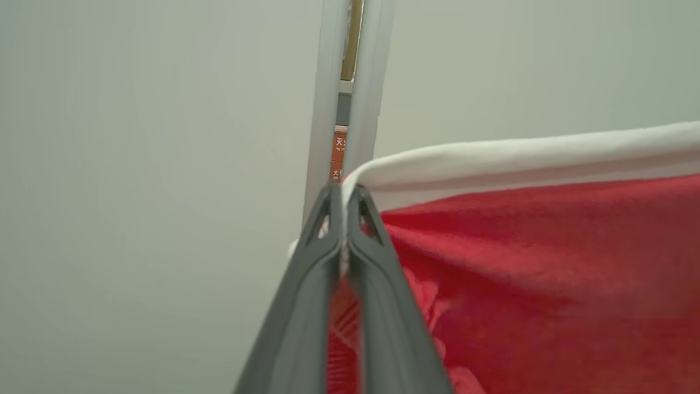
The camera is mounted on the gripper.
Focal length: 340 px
The spot at (x=240, y=210) lies at roughly 16.6 in from the camera.
Between the spot at (x=5, y=379) and the spot at (x=34, y=145), the one closer to the camera is the spot at (x=34, y=145).
Comparing the spot at (x=563, y=50) and the spot at (x=310, y=70), the smaller distance from the camera belongs to the spot at (x=310, y=70).
As the crow flies, the spot at (x=310, y=70) to the spot at (x=5, y=379) is 21.5 in.
The distance between the camera and the spot at (x=191, y=308) comes out to 17.2 in.
